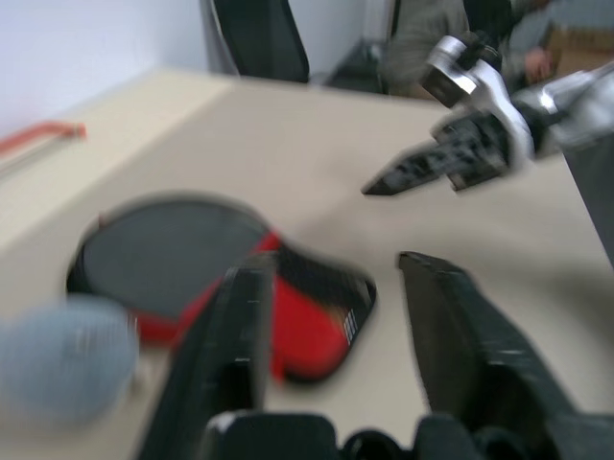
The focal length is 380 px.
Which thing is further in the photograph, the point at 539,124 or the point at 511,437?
the point at 539,124

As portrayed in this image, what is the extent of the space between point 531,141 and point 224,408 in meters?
0.337

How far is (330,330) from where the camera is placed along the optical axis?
1.048 feet

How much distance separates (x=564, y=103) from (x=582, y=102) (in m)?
0.013

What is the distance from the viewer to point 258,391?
7.5 centimetres

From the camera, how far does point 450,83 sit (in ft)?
1.044

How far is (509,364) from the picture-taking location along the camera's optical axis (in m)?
0.067

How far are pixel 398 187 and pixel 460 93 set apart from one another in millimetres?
94

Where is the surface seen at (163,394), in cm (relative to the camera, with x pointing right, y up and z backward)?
(-2.8, -3.2, -7.2)

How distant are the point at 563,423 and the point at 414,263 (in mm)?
45

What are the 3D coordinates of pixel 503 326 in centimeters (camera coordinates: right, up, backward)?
(3.6, -1.8, -6.9)

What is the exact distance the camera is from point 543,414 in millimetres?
63

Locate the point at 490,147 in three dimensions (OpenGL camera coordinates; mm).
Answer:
(152, 70, -312)

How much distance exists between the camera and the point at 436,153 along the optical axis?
1.052 ft

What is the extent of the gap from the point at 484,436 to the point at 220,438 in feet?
0.147

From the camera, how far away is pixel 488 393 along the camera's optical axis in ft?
0.227

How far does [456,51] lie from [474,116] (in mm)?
57

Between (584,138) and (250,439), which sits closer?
(250,439)

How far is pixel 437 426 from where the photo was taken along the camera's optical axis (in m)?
0.060

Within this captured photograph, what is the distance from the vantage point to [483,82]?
1.005 ft

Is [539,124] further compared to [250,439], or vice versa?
[539,124]
